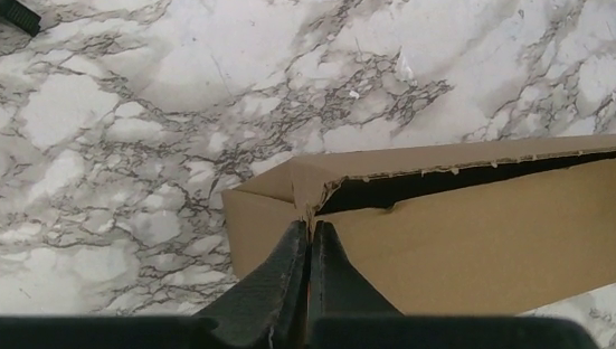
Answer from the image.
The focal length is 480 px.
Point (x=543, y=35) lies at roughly 43.5 cm from the camera.
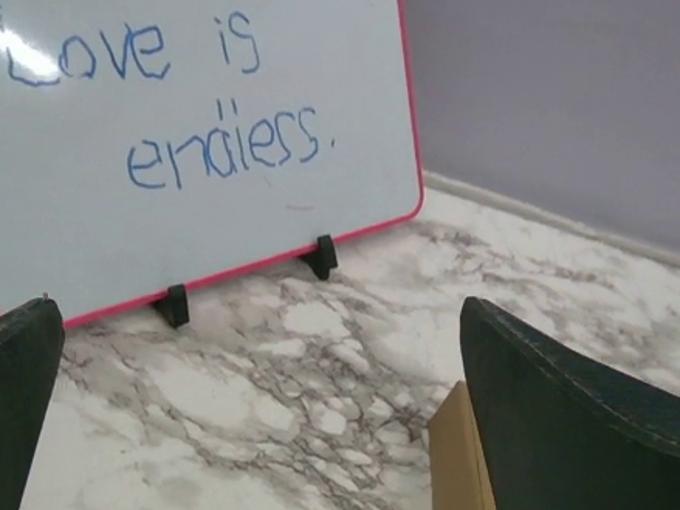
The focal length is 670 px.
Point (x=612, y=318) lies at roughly 70.7 cm from the camera.
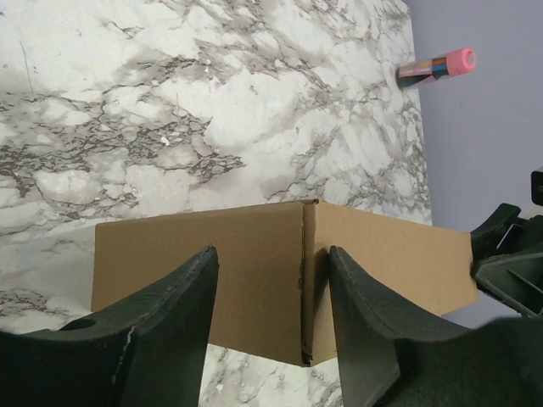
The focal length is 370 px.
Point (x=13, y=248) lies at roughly 22.5 cm from the camera.
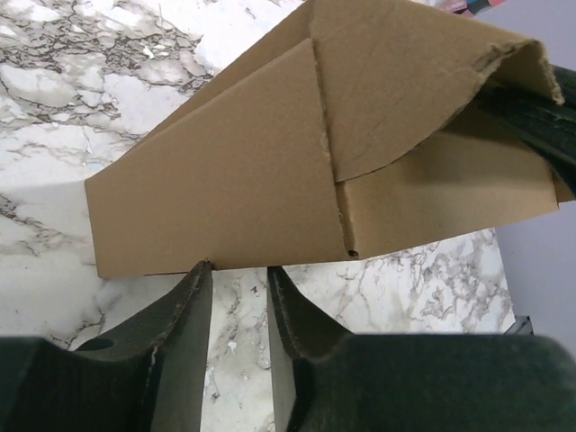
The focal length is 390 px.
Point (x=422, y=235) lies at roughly 12.8 cm from the camera.
